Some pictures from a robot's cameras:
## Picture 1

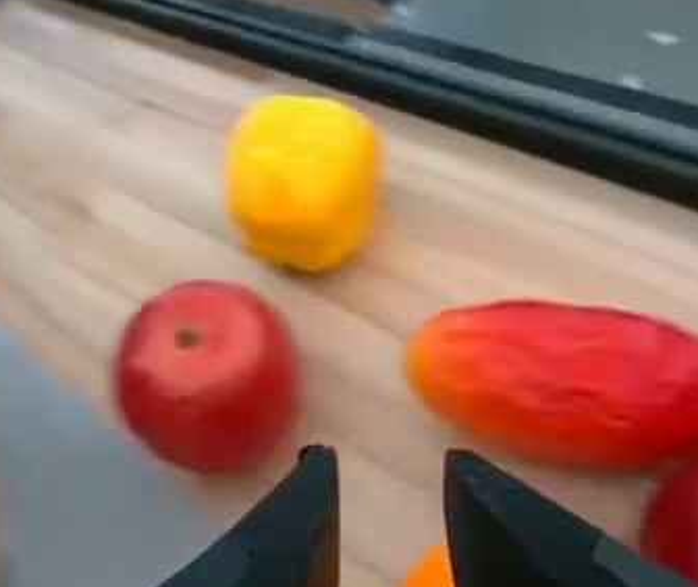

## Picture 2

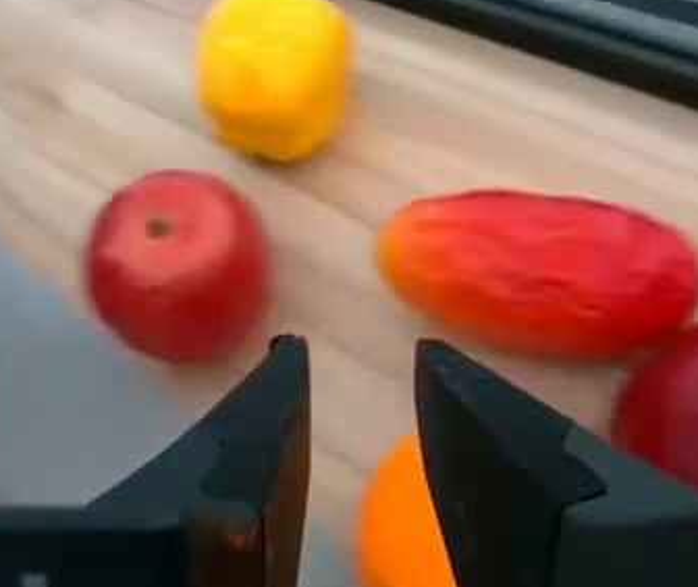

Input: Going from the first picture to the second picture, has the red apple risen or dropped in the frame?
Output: risen
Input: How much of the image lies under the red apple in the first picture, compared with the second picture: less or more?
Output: less
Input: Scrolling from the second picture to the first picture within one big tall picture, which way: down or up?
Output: up
